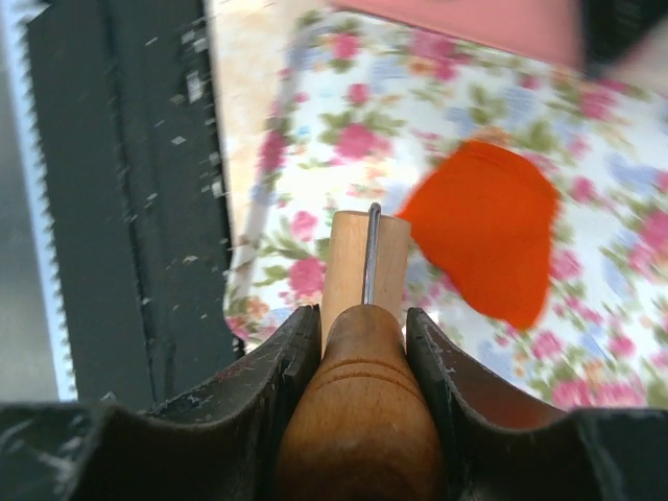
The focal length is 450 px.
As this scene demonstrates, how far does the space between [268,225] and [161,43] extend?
13.5 centimetres

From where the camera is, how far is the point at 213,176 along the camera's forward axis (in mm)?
305

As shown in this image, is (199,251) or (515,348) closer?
(515,348)

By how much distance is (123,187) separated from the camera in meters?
0.307

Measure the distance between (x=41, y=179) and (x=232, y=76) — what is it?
14.3 centimetres

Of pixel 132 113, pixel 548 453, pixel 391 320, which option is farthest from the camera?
pixel 132 113

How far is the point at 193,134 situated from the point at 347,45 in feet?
0.376

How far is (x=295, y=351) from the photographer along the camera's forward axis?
0.104 metres

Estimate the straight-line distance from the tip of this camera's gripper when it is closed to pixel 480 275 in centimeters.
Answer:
16.1

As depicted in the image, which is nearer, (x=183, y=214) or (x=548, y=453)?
(x=548, y=453)

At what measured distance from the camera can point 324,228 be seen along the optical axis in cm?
29.9

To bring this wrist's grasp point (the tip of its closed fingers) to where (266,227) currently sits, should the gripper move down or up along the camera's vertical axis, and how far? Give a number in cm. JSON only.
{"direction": "up", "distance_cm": 3.7}

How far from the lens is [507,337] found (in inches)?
11.34

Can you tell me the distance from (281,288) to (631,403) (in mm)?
247

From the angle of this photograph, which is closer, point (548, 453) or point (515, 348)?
point (548, 453)

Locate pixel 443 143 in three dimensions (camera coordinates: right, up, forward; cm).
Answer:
(7.0, 6.8, 28.4)

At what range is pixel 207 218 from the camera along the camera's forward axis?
12.09 inches

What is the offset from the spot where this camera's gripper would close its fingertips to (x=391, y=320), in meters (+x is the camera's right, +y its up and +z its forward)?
(0.007, 0.002, -0.023)

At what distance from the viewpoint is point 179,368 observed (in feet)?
1.036

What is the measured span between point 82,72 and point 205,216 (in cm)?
11.9

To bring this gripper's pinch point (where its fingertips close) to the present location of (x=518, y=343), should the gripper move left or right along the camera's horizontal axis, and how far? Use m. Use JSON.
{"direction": "right", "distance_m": 0.112}

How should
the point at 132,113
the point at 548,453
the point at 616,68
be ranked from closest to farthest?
1. the point at 548,453
2. the point at 616,68
3. the point at 132,113

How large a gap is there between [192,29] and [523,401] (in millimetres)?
308

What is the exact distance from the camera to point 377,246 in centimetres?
21.2

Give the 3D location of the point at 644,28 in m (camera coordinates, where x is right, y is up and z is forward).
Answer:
(0.156, 0.112, 0.212)

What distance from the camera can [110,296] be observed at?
315 millimetres

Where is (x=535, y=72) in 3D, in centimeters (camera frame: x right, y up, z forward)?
(12.6, 11.2, 27.2)
